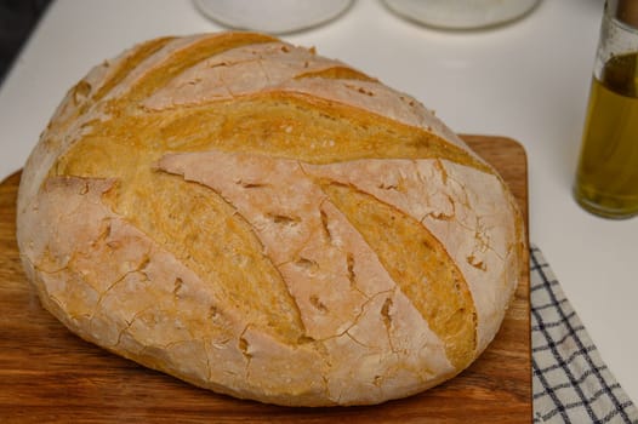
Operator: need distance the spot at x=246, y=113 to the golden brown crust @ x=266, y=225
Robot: 80 millimetres
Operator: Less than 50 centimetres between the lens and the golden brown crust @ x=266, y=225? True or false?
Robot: false
